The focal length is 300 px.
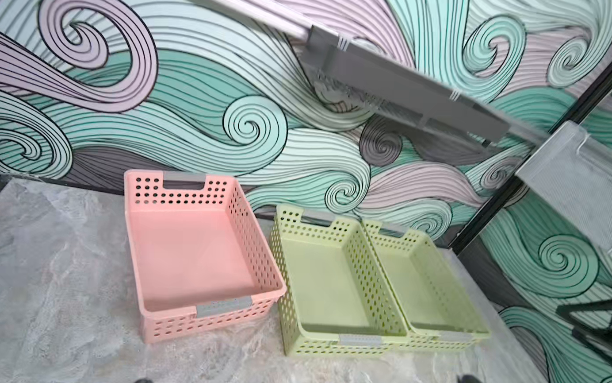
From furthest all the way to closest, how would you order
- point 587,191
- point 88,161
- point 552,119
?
point 552,119
point 587,191
point 88,161

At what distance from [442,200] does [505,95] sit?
0.979 feet

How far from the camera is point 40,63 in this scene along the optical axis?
1.606ft

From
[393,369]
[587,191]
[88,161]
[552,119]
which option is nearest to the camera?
[393,369]

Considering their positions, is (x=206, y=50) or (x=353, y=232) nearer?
(x=206, y=50)

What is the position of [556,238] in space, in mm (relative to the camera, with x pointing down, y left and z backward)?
(118, -651, -772)

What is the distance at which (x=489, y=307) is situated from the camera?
796 mm

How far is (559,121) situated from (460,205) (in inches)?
12.00

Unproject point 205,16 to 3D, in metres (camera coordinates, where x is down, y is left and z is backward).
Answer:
(-0.263, 0.164, -0.511)

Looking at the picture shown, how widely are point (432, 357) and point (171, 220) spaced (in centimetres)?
58.9

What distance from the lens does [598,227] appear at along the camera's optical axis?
628mm

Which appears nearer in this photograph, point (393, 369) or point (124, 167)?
point (393, 369)

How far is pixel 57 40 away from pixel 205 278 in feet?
1.372

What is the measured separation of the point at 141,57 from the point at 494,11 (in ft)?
2.151

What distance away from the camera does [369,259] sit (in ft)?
2.095

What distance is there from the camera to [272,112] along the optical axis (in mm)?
630

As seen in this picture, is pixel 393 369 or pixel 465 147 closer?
pixel 393 369

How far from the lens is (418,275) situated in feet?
2.553

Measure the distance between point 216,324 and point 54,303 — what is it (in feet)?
0.725

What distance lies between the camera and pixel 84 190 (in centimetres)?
57.1

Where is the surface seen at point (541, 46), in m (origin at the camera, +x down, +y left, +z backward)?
(-0.287, -0.507, -0.674)

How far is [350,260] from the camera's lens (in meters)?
0.697

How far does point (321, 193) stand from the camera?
77.8cm
